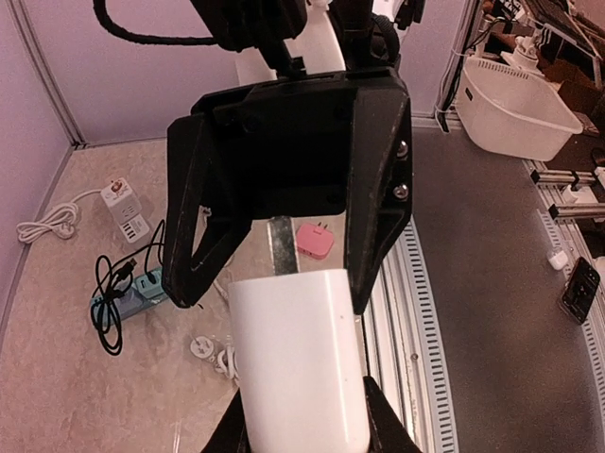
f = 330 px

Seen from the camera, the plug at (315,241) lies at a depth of 59.0 centimetres.
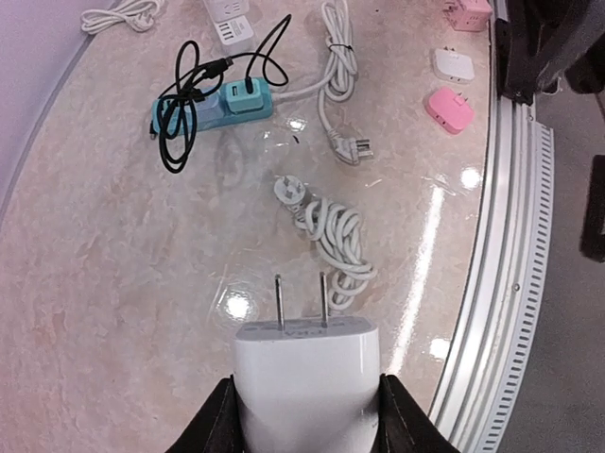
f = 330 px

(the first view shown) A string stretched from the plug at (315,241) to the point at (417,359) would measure 26.7 centimetres.
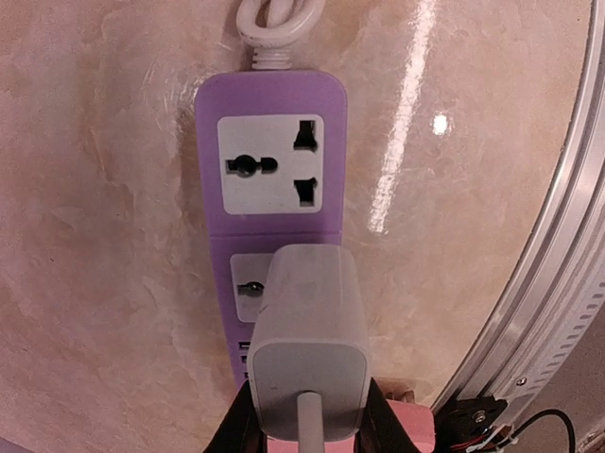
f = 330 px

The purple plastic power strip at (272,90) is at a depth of 9.6 centimetres.
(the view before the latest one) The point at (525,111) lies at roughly 44.2 centimetres from the camera.
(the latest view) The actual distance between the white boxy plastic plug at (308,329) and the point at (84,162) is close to 13.1 centimetres.
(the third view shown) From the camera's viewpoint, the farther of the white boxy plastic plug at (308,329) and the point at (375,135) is the point at (375,135).
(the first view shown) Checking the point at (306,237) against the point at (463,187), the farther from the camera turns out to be the point at (463,187).
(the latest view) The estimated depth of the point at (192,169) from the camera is 13.6 centimetres.
